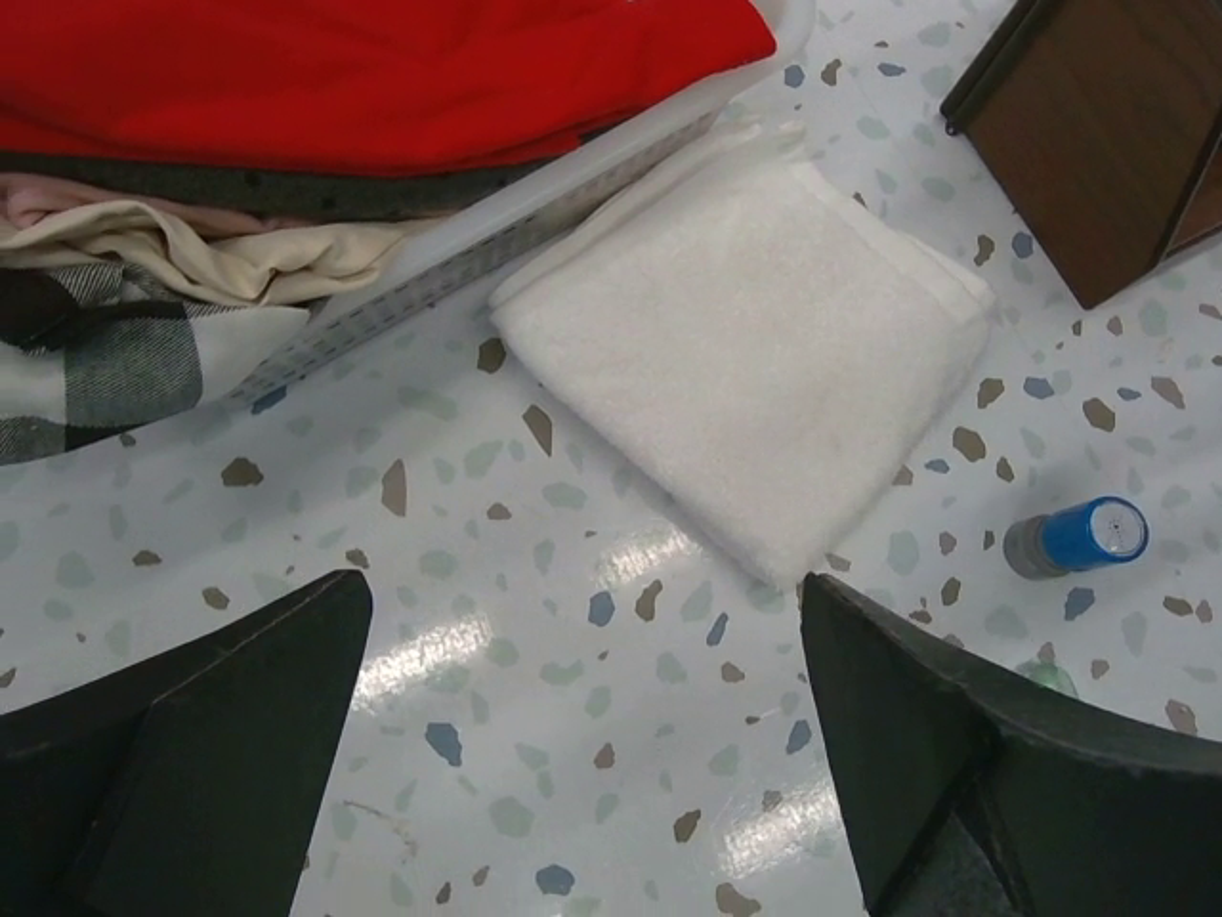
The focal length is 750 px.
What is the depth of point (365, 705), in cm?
32.6
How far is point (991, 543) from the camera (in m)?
0.353
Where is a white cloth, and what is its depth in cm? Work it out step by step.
Pixel: (766, 344)
Edge pixels: (614, 198), (902, 460)
Size in pixels = sqrt((902 - 614)^2 + (460 - 198)^2) = 389 px
Real size: about 18.2 cm
Distance from the camera = focal length * real size / size in pixels = 750 * 18.2 / 389 = 35.1 cm
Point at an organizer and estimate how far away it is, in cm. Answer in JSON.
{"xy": [646, 142], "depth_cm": 28.2}
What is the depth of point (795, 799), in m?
0.322
